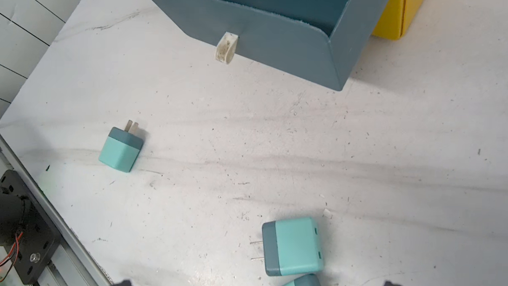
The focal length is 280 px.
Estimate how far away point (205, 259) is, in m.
0.288
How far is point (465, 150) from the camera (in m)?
0.230
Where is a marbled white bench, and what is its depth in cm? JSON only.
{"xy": [474, 192], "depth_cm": 21.9}
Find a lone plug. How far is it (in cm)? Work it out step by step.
Location: (121, 149)
Endpoints: (107, 137), (139, 153)
Size in the image = √((139 − 107)² + (153 − 137)²) = 36 px
True size ≈ 4.6 cm
Distance from the camera = focal length × true size / size in the image = 280 × 4.6 / 36 = 35.8 cm
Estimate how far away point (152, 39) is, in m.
0.450
